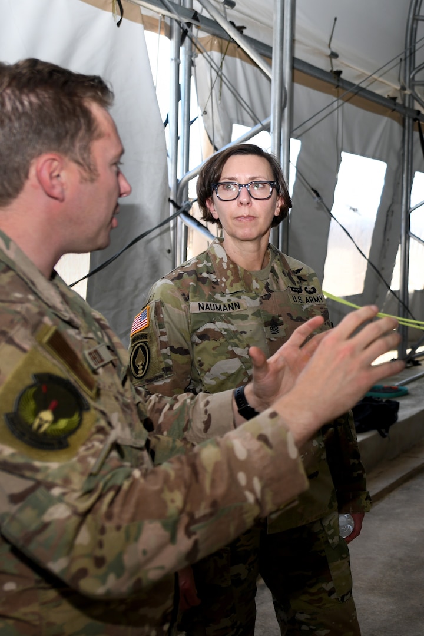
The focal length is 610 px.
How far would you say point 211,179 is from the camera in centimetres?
200

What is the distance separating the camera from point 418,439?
516 cm

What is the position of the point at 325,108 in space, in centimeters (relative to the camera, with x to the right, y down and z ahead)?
(101, -187, 548)

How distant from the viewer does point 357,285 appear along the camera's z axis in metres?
6.62

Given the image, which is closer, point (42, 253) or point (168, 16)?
point (42, 253)

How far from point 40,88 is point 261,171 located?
1044mm

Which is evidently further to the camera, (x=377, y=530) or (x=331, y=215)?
(x=331, y=215)

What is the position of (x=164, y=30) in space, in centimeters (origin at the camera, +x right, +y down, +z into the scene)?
(-30, -181, 388)

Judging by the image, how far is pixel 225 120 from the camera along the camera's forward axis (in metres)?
4.55

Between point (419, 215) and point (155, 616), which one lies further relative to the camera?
point (419, 215)

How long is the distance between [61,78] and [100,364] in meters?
0.49

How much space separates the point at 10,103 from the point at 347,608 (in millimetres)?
1627

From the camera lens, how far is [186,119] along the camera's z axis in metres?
3.92

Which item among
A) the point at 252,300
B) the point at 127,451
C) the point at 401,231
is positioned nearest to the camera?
the point at 127,451

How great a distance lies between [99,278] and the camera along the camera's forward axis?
3.57 m

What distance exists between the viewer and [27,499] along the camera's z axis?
82 centimetres

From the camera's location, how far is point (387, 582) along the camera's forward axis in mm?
3031

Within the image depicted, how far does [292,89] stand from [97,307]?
1677 millimetres

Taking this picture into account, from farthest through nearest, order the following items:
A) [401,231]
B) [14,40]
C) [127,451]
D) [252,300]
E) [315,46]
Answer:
[401,231], [315,46], [14,40], [252,300], [127,451]

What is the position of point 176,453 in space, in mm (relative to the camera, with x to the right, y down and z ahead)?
(-76, 288, 1305)

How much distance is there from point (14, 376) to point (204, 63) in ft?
12.7

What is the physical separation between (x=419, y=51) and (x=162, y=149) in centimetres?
388

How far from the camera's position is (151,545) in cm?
84
